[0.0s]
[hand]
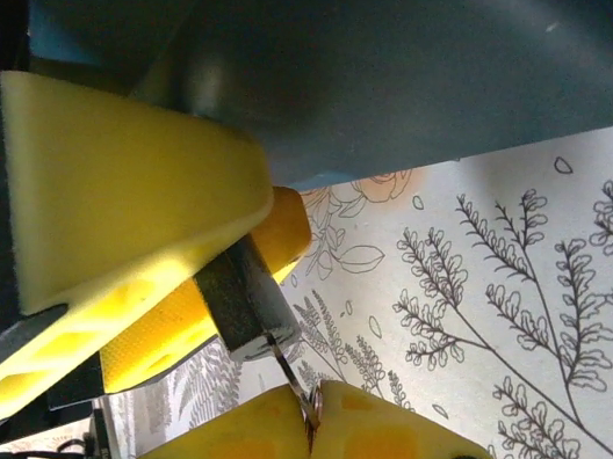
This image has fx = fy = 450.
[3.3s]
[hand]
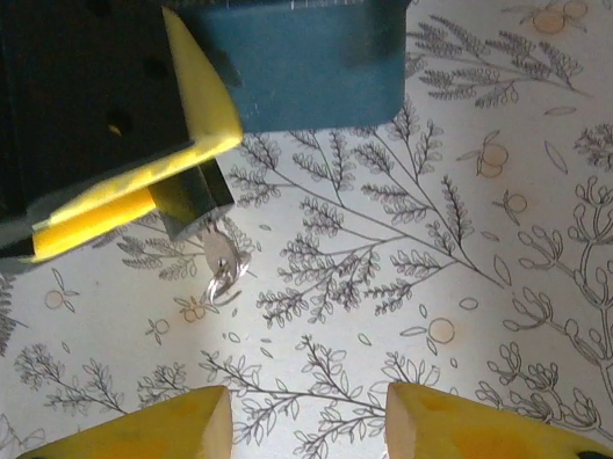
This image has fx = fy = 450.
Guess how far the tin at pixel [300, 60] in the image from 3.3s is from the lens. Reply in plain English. About 13 centimeters.
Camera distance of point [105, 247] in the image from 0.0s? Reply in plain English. Looks like 6 centimeters.
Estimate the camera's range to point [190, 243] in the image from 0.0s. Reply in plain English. About 7 centimeters from the camera.
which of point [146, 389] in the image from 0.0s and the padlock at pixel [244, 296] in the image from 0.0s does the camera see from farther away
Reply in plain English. Point [146, 389] in the image from 0.0s is further away.
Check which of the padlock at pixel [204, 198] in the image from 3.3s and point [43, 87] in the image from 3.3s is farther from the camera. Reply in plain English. The padlock at pixel [204, 198] in the image from 3.3s is farther.
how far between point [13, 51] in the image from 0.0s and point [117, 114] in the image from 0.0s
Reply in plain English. About 9 centimeters apart.
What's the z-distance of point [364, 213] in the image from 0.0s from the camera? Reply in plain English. Maybe 14 centimeters.
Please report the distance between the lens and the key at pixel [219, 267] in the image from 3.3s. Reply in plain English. Close to 18 centimeters.
